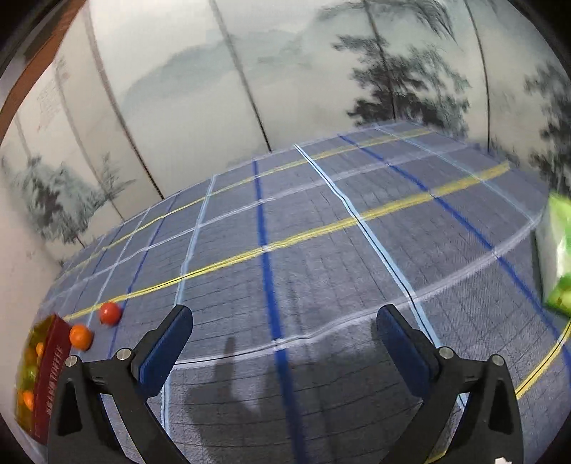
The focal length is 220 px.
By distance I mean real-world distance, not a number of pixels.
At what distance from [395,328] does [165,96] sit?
0.905 m

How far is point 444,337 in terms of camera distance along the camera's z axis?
0.348 feet

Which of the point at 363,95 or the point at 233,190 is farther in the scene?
the point at 363,95

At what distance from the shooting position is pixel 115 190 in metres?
0.897

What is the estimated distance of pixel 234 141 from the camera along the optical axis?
2.487 feet

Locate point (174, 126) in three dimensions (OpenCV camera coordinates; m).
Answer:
(-0.411, -0.434, 0.670)

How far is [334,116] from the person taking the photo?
682mm

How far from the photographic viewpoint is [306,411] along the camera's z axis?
4.05 inches

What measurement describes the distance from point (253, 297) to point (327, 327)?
7.2cm

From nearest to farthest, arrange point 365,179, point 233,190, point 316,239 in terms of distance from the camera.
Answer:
1. point 316,239
2. point 365,179
3. point 233,190

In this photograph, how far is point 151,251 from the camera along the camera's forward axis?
0.320m

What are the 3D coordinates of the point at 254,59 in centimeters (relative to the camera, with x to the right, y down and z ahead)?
(-10.2, -63.0, 56.1)

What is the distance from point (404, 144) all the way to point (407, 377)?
41.0 centimetres

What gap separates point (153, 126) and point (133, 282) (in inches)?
27.04

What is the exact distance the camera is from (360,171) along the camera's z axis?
1.000 ft

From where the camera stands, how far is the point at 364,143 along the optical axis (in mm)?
395

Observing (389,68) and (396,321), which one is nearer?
(396,321)
